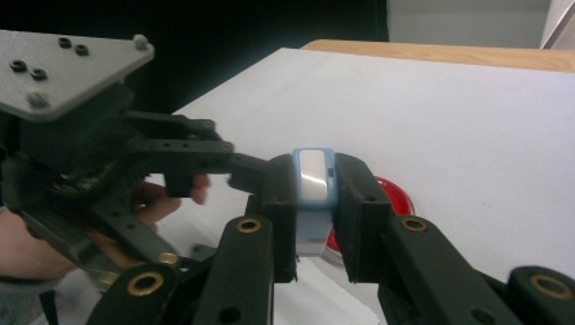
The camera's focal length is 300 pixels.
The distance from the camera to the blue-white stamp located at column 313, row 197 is 0.088 metres.
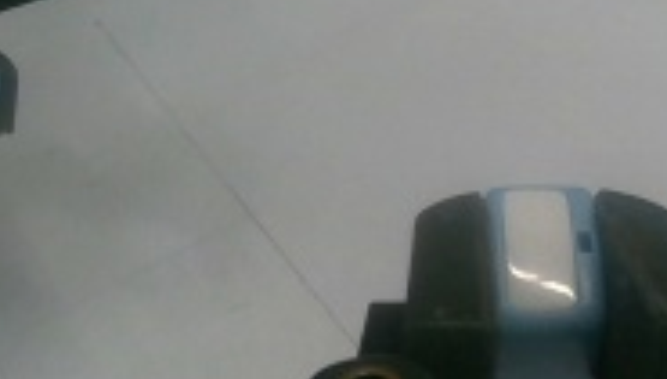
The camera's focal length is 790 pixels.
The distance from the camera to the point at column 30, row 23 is 0.452 metres.
